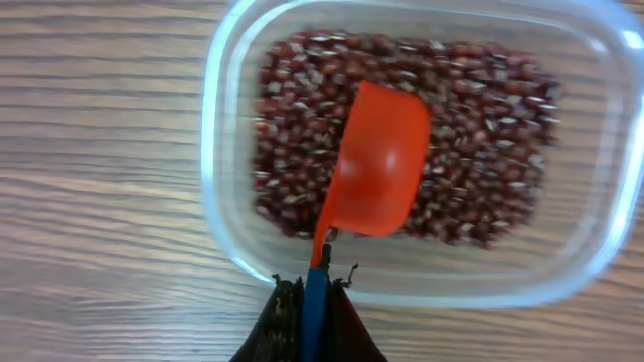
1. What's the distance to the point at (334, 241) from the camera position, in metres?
0.195
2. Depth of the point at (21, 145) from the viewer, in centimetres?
18.0
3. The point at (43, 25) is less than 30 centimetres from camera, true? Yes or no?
yes
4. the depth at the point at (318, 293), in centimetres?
7.7
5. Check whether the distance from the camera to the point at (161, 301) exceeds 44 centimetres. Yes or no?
no
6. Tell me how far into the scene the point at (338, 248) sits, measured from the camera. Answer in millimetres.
196
